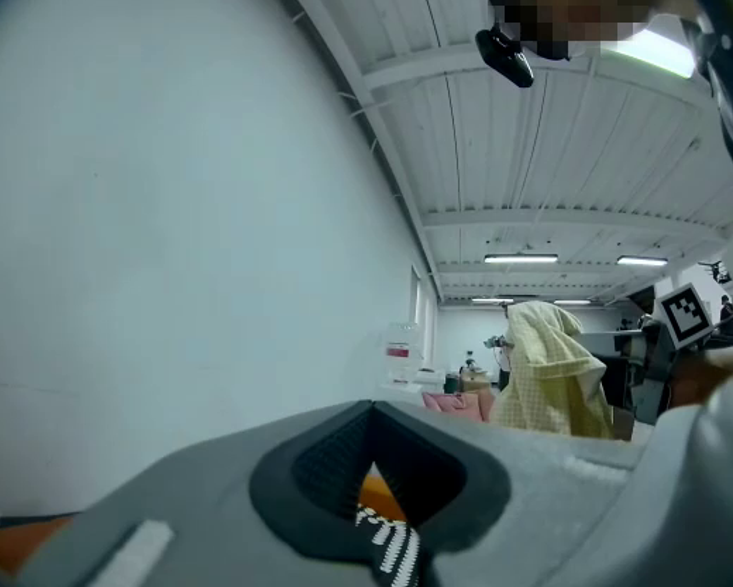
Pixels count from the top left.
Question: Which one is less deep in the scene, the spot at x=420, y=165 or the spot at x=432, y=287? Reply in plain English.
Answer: Comparing how far the spot at x=420, y=165 and the spot at x=432, y=287 are from the camera, the nearer is the spot at x=420, y=165.

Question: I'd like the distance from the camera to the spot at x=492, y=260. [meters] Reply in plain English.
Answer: The camera is separated from the spot at x=492, y=260 by 2.89 m.

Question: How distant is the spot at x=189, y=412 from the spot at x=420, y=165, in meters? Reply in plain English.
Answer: The real-world distance between the spot at x=420, y=165 and the spot at x=189, y=412 is approximately 2.39 m.

